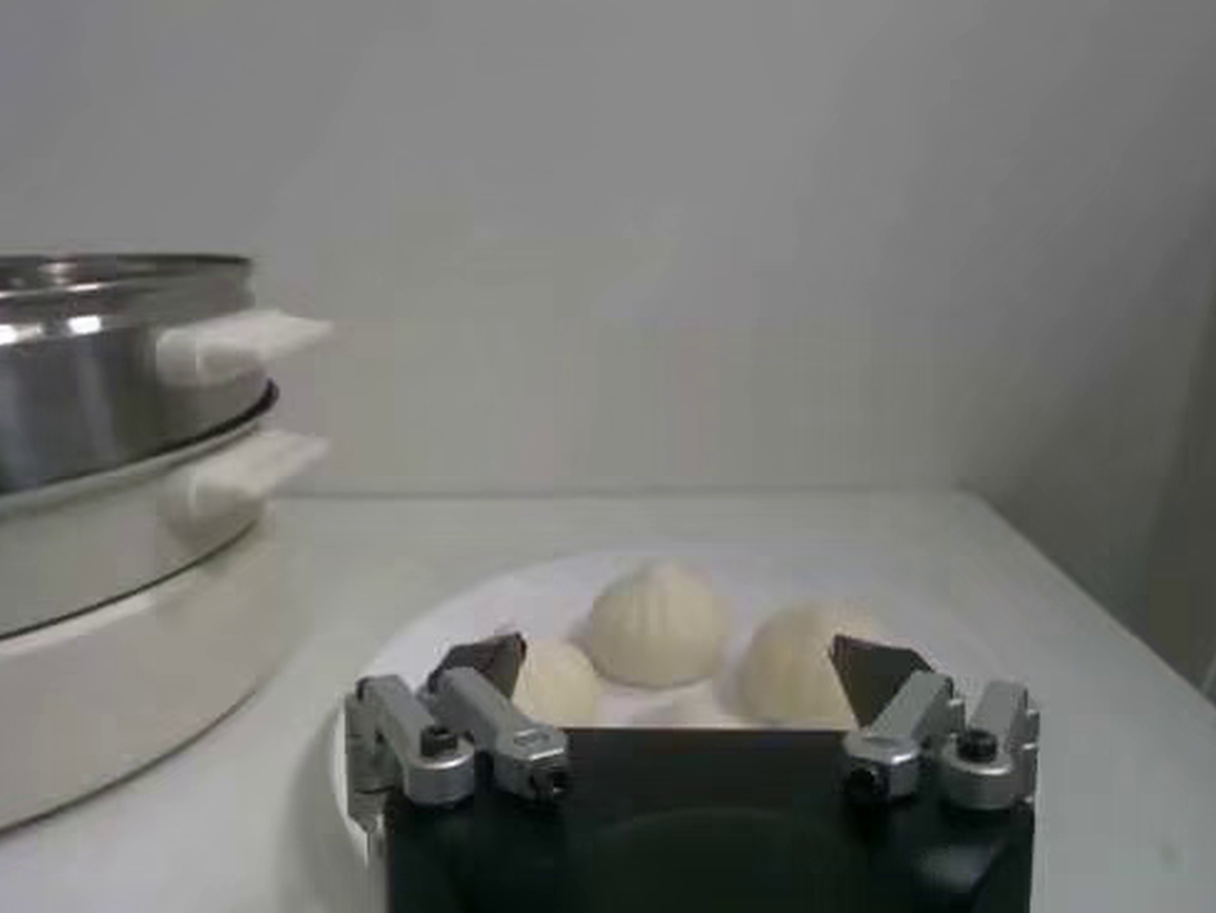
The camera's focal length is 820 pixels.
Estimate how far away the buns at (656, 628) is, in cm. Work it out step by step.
Physical span ≈ 6.6 cm
Endpoints: (626, 577), (689, 684)
Apparent span = sqrt((689 - 626)^2 + (684 - 577)^2) = 124 px
Distance = focal length * physical span / apparent span = 820 * 6.6 / 124 = 43.6 cm
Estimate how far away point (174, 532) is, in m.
0.356
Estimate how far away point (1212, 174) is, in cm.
63.5
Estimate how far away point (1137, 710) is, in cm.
41.0
